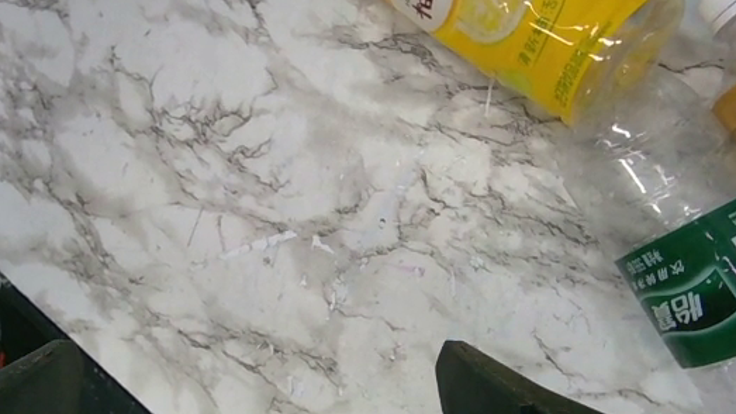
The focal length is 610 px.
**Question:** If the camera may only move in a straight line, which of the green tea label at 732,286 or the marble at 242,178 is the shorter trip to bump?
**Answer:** The green tea label.

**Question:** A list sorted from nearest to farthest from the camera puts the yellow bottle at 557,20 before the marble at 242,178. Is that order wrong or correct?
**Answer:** Correct.

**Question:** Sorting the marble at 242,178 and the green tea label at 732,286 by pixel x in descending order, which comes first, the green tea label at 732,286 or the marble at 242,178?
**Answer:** The green tea label.

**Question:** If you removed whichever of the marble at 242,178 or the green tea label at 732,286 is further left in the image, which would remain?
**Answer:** The green tea label.

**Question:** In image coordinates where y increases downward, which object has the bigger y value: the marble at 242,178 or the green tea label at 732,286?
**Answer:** The green tea label.

